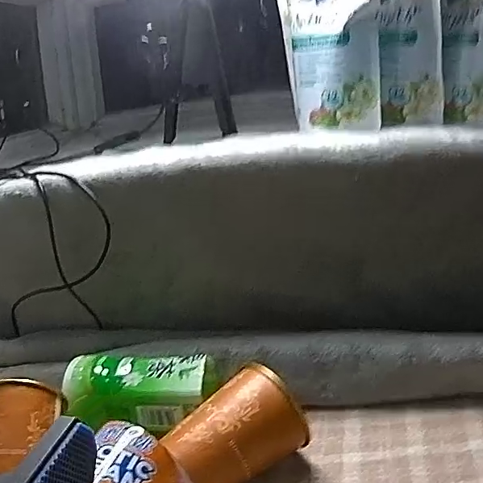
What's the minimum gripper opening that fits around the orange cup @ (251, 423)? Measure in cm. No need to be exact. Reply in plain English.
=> About 6 cm, judging by the image.
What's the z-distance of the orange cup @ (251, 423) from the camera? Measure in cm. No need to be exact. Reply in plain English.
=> Estimated at 30 cm.
